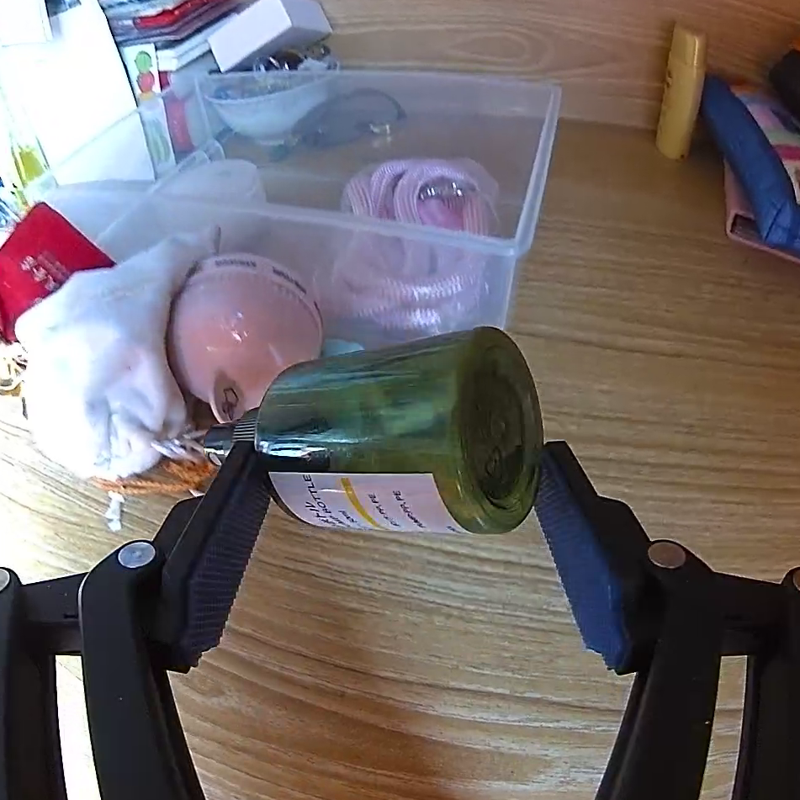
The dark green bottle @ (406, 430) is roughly 0.04 m across.
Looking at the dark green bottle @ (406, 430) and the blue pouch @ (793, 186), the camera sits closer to the dark green bottle.
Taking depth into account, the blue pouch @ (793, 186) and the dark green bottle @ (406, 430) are 0.25 m apart.
